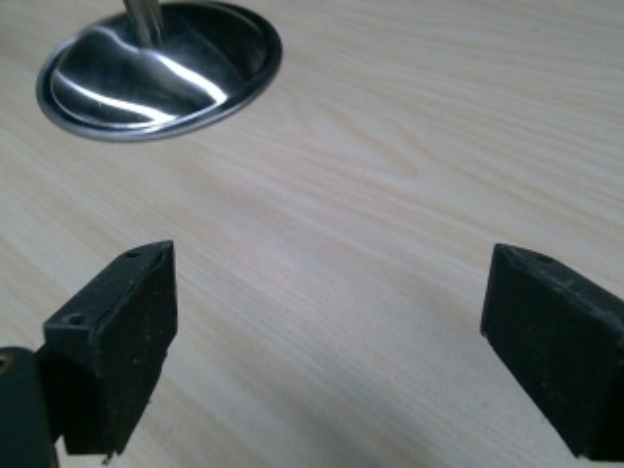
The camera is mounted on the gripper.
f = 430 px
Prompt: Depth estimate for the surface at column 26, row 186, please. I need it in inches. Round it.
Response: about 8 inches

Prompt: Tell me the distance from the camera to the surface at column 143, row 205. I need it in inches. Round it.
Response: about 7 inches

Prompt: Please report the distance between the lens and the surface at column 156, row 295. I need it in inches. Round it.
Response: about 3 inches

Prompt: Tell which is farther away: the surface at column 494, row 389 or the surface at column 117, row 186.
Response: the surface at column 117, row 186

